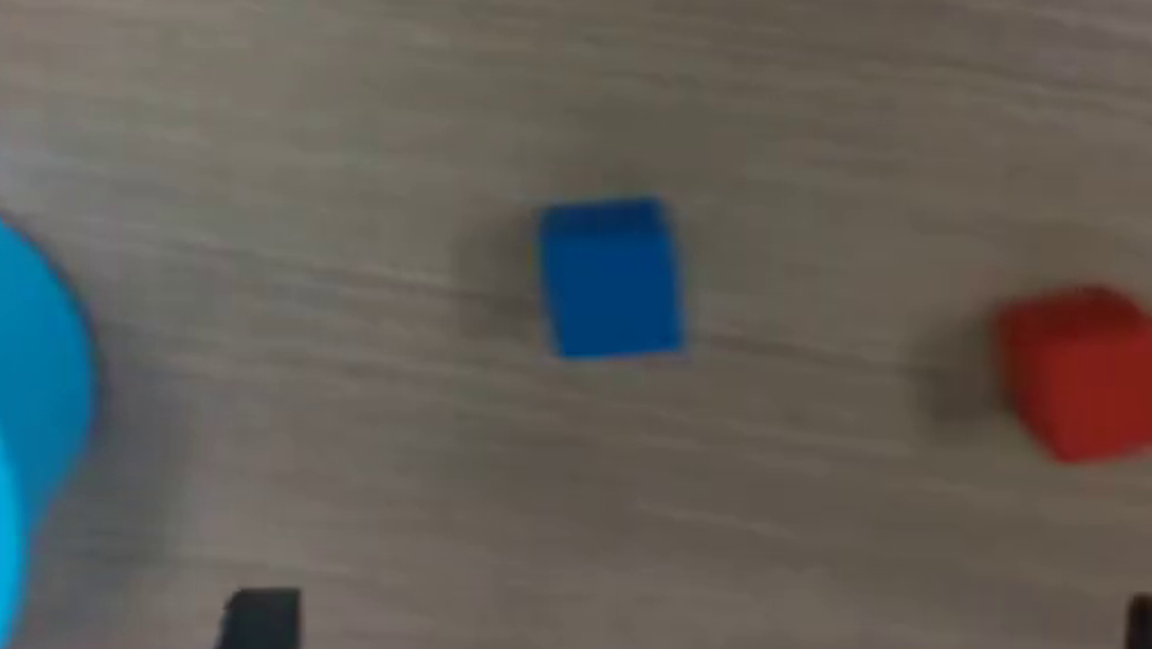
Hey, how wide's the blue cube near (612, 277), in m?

I'd say 0.027 metres.

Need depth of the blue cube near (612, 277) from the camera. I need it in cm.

Close to 27.7 centimetres.

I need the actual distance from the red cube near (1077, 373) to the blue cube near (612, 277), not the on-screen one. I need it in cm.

Roughly 9.2 centimetres.

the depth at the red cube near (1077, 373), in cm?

It's 27.7 centimetres away.

